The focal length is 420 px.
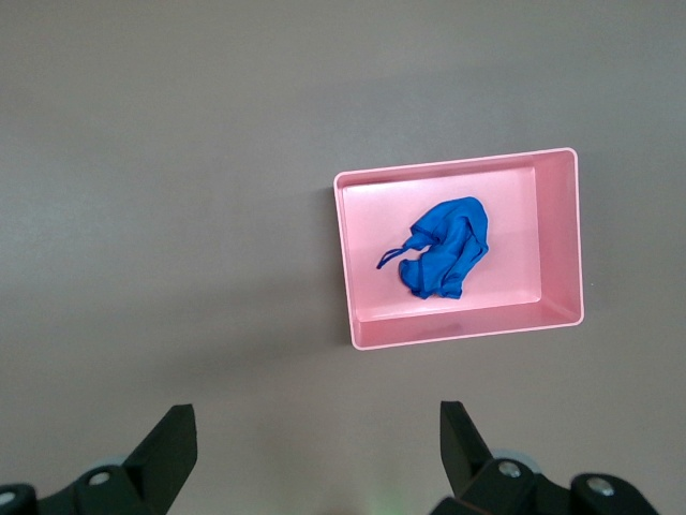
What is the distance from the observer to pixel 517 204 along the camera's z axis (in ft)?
2.151

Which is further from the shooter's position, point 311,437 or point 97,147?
point 311,437

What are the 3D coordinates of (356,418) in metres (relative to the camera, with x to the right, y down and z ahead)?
(0.018, 0.271, 0.701)

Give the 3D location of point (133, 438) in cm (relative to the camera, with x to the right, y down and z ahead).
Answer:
(-36.4, 30.7, 70.5)

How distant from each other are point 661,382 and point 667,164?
14.23 inches

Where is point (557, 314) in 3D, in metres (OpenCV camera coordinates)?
(0.321, 0.084, 0.624)

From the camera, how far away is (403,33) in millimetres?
615

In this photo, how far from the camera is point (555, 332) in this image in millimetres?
682

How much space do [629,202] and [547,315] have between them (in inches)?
8.98

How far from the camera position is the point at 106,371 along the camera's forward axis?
2.255 feet

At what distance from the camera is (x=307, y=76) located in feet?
2.044

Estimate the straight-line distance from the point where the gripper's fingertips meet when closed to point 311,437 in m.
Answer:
0.596

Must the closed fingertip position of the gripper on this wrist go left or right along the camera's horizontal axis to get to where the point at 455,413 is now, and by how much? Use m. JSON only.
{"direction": "right", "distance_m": 0.047}

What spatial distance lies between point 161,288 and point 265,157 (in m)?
0.269

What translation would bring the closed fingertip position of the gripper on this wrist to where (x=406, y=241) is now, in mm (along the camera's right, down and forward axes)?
(108, -87, 498)

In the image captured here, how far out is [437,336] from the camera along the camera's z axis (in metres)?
0.604

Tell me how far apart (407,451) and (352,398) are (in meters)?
0.136

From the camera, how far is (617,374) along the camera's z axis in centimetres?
69.3

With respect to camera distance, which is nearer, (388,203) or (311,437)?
(388,203)

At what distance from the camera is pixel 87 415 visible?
0.698 meters

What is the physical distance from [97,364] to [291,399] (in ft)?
1.078

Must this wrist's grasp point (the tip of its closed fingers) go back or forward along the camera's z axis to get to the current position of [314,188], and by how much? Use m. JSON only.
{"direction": "forward", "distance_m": 0.483}

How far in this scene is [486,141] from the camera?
0.638m

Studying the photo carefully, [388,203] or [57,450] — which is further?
[57,450]

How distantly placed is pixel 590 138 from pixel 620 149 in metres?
0.051
